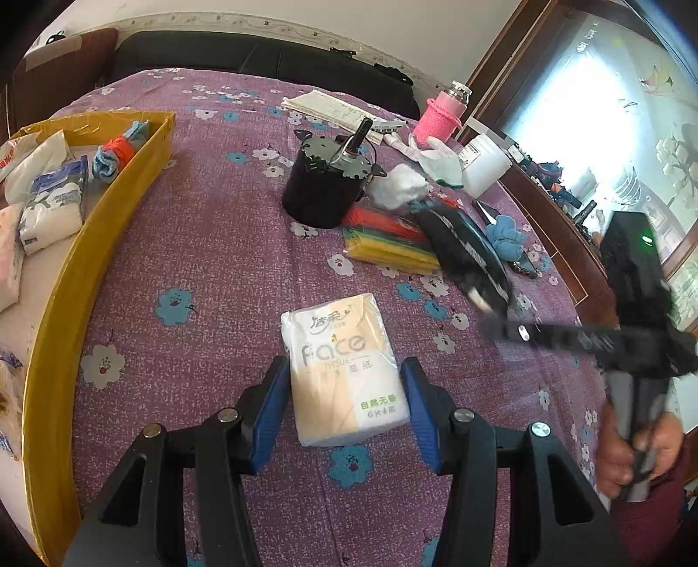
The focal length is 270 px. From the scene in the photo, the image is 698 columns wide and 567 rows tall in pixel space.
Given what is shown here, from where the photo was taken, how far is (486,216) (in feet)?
1.257

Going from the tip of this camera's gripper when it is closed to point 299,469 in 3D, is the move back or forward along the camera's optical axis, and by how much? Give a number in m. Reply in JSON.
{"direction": "back", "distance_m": 0.033}

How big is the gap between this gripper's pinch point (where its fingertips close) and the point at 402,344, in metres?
0.049

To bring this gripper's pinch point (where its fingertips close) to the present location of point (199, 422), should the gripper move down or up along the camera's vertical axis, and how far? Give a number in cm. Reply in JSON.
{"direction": "down", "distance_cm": 2.0}

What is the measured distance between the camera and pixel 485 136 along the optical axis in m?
0.359

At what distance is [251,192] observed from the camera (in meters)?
0.192

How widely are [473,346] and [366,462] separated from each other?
0.420 ft

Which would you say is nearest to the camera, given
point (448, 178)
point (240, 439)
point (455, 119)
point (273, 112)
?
point (240, 439)

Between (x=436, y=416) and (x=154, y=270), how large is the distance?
0.152m

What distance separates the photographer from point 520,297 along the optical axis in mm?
287

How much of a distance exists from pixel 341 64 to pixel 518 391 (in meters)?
1.580

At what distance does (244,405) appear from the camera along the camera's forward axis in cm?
7.8

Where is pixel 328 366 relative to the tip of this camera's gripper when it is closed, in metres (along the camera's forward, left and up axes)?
(-0.022, 0.008, 0.005)

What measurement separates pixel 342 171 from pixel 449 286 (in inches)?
5.29

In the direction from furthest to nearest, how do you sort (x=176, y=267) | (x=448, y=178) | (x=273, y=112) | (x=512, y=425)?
(x=448, y=178) → (x=273, y=112) → (x=512, y=425) → (x=176, y=267)

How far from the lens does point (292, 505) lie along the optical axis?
0.085 meters

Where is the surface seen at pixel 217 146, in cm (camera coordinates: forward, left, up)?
(21.4, 13.0, 14.6)

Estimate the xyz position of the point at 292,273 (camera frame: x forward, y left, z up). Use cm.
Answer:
(16.2, 3.4, 1.2)

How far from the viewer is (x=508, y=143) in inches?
38.76

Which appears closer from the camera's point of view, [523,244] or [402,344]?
[402,344]

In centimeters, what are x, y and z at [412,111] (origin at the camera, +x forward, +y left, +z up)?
(130.2, -39.0, 108.4)

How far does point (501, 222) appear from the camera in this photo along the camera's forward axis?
31.1 cm

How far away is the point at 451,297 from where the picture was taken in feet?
0.716

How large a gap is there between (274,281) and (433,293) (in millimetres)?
127

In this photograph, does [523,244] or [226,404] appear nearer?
[226,404]

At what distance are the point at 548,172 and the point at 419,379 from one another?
1256mm

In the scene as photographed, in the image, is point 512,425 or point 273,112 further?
point 273,112
